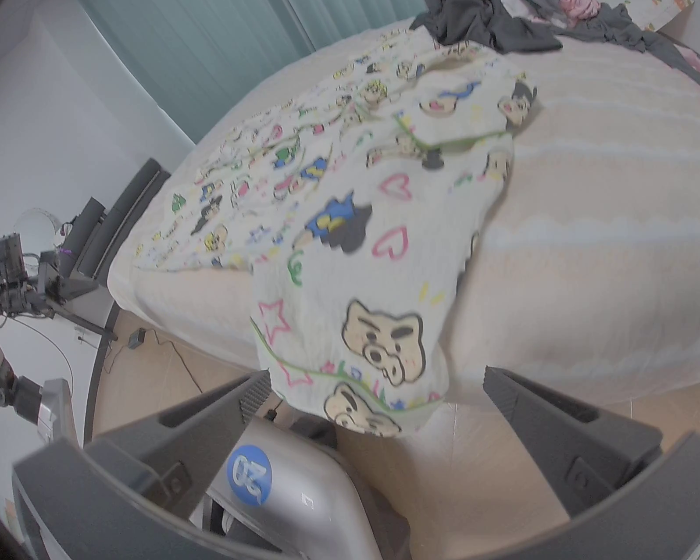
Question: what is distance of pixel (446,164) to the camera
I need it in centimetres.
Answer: 13.4 cm.

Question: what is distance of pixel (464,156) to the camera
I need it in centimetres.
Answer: 13.0 cm.

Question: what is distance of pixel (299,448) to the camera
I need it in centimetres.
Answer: 31.4 cm.

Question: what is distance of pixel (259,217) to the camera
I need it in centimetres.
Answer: 20.9 cm.

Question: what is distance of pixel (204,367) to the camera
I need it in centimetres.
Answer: 83.9 cm.

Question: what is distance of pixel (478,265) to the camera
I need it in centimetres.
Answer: 10.5 cm.

